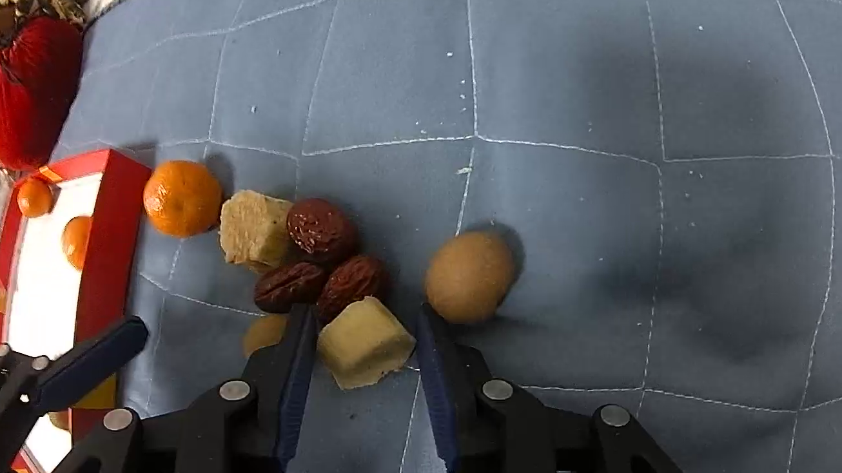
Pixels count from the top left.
Would pulling the tangerine at pixel x=183, y=198 to the left bring it closer to the centre of the photo?

No

Looking at this photo, which side of the tangerine at pixel x=183, y=198 holds the pale cube at pixel x=366, y=348, right or left?

Right

If the two objects were slid sideways until they lined up along the camera's line of sight, which would block the other from view, the tangerine at pixel x=183, y=198 or the round brown fruit at pixel x=467, y=275?

The round brown fruit

Which is nearer to bumping into the bottom border of the picture: the pale cube at pixel x=366, y=348 or the round brown fruit at pixel x=467, y=275?

The pale cube

Discarding the one that sits lower in the picture, which of the round brown fruit at pixel x=467, y=275 or the pale cube at pixel x=366, y=348 is kept?

The round brown fruit

